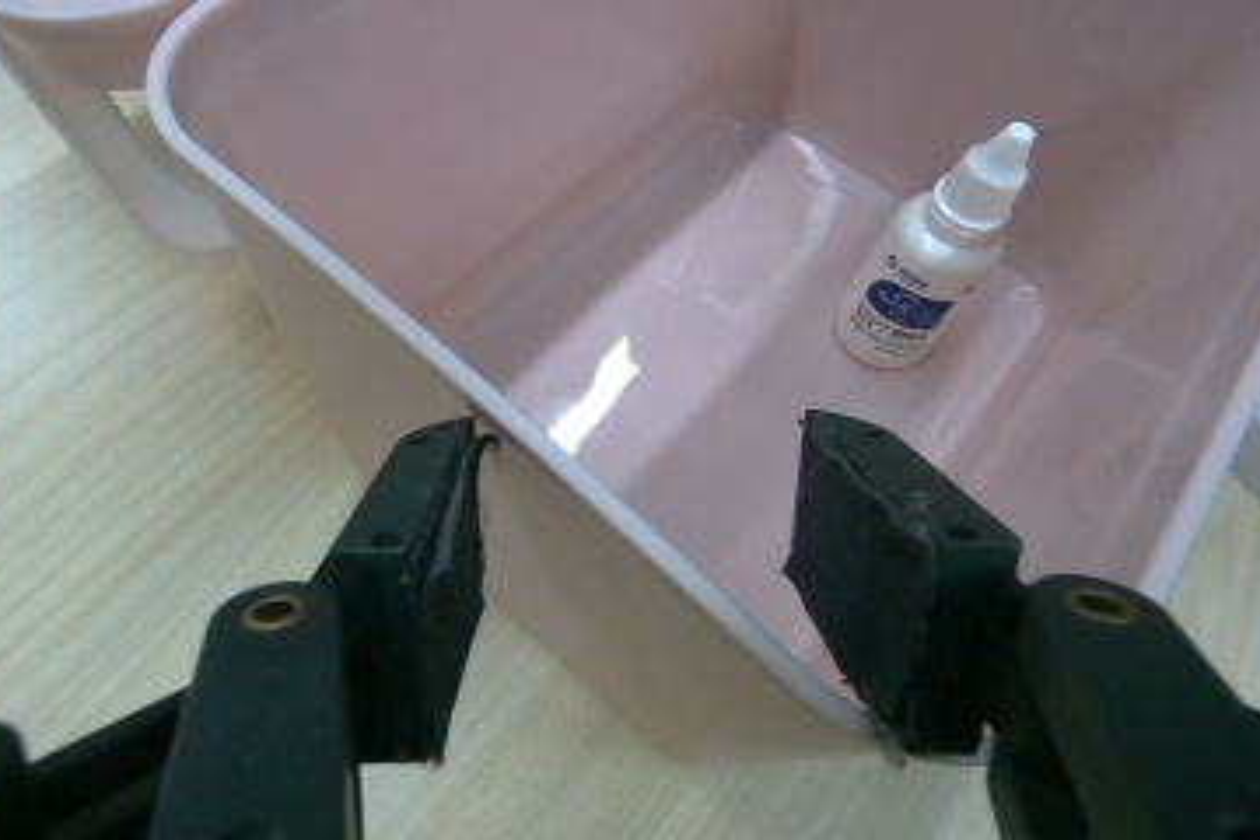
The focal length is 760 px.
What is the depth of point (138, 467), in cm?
21.9
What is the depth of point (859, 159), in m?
0.284
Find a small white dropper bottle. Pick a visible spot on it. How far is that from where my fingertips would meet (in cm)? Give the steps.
Where the fingertips would meet: pixel (645, 471), depth: about 11.4 cm
Small white dropper bottle: pixel (922, 264), depth: about 21.1 cm
Ahead = object depth - fingertip depth = 21.1 - 11.4 = 9.7 cm
Right of the fingertips: about 8.6 cm
Down from the fingertips: about -5.1 cm
Straight-line distance = sqrt(ahead^2 + right^2 + down^2) = sqrt(9.7^2 + 8.6^2 + (-5.1)^2) = 13.9 cm
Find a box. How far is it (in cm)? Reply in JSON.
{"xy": [365, 194], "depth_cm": 19.3}
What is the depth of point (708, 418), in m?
0.235
